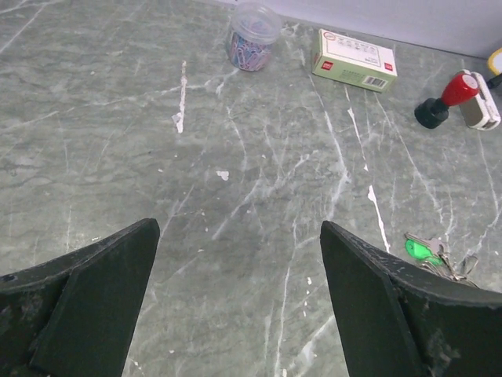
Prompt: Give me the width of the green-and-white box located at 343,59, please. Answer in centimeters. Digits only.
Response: 5.9

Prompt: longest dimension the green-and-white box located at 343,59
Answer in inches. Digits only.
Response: 4.6

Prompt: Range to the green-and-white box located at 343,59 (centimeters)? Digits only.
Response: 39.9

